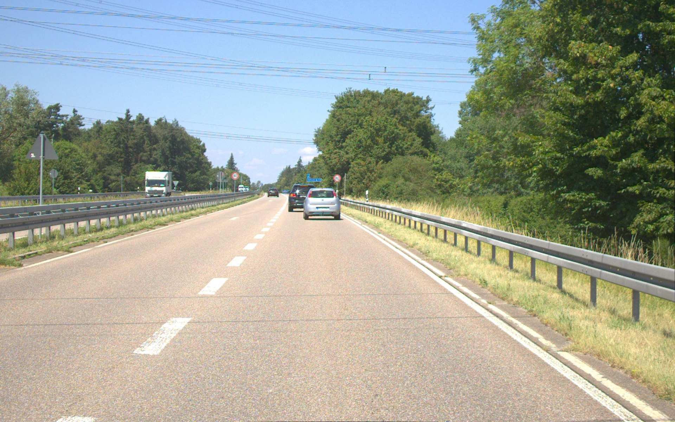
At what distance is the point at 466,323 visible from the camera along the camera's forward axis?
13.5m

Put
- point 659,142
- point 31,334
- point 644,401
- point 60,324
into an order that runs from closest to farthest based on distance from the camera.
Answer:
point 644,401, point 31,334, point 60,324, point 659,142

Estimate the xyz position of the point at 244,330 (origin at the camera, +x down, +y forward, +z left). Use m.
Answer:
(1.30, 12.77, 0.97)

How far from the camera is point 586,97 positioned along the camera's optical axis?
86.0ft

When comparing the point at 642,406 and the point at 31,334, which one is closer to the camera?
the point at 642,406

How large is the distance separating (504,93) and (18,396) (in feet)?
93.3

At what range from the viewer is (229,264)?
22724 millimetres

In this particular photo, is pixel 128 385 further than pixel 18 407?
Yes

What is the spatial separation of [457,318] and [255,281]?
5722 millimetres

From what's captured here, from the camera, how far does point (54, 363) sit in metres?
10.3

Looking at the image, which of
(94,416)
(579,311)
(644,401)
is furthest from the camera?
(579,311)

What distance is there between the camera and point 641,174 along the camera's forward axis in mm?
25876

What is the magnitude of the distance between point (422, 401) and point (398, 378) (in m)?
1.03

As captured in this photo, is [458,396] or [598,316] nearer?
[458,396]

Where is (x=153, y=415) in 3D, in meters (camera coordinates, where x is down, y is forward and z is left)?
(1.40, 8.11, 1.22)

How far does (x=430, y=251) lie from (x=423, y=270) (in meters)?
5.68

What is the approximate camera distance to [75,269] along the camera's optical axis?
21.4m

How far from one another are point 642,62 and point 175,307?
13552mm

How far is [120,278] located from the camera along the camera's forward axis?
765 inches

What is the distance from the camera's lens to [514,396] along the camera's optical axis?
28.7ft

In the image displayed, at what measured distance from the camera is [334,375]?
9.69 meters

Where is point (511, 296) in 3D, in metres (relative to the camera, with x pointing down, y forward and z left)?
(1.22, 16.38, -2.40)

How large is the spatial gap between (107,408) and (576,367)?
409 centimetres
